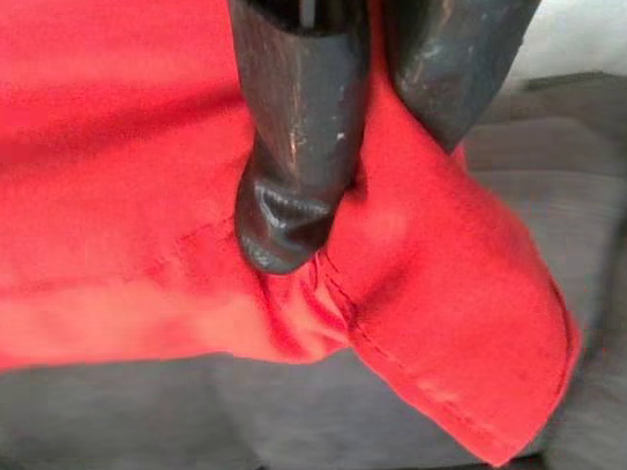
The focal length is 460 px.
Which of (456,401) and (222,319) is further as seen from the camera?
(222,319)

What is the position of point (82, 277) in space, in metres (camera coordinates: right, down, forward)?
(-0.049, 0.009, 0.096)

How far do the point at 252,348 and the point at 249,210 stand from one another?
0.053 metres

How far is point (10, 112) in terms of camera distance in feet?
0.318

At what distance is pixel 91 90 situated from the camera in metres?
0.093

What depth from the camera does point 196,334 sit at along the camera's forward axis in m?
0.109

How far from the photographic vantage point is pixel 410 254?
73mm

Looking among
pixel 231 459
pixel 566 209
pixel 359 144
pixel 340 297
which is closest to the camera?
pixel 359 144

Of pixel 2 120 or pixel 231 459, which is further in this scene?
pixel 231 459

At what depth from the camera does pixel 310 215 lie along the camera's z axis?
70 millimetres

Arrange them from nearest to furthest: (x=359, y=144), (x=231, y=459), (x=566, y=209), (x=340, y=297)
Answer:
(x=359, y=144), (x=340, y=297), (x=566, y=209), (x=231, y=459)

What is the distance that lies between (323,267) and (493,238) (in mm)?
31

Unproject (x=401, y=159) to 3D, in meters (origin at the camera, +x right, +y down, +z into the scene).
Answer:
(0.012, -0.010, 0.063)

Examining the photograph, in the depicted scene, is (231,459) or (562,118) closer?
(562,118)

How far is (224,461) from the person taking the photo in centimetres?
82.9

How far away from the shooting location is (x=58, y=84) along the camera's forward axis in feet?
0.307

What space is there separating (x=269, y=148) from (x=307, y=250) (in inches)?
0.85

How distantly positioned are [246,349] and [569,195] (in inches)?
17.33

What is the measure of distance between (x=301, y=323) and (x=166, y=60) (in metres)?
0.062

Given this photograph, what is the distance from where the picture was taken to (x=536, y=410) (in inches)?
2.84

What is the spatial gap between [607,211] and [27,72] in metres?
0.504

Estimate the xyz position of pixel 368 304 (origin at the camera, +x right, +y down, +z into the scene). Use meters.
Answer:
(0.010, 0.012, 0.081)

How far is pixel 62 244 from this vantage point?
0.096m
